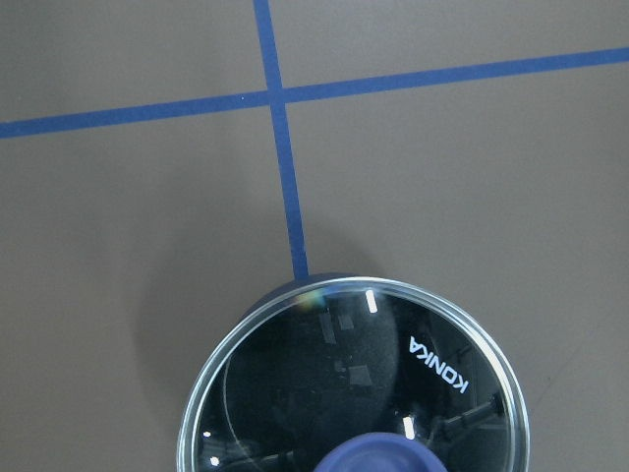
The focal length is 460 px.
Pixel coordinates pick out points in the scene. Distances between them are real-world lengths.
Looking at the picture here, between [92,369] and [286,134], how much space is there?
20.2cm

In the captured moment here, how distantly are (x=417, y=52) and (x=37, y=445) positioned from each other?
14.37 inches

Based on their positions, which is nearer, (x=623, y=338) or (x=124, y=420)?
(x=124, y=420)

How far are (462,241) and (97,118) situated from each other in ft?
0.844

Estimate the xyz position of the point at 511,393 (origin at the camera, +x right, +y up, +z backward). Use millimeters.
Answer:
(99, -78, -228)

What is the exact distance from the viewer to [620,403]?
33.1cm

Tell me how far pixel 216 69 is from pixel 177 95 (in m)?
0.031

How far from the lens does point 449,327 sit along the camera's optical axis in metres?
0.235

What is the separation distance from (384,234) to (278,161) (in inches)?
3.44

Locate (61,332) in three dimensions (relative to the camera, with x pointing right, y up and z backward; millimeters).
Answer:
(-166, -62, -298)

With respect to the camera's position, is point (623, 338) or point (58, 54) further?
point (623, 338)

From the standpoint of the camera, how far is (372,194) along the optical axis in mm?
311

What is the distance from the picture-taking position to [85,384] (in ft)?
0.987

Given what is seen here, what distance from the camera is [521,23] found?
0.315 metres

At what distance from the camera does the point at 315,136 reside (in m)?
0.307

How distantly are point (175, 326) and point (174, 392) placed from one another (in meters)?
0.045

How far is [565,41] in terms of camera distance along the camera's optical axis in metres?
0.318

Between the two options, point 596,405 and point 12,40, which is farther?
point 596,405

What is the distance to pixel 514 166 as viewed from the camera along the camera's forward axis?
1.044 feet

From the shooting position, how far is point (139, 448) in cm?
30.5

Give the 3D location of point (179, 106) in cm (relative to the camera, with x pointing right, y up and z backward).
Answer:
(-8.9, 8.6, -29.9)
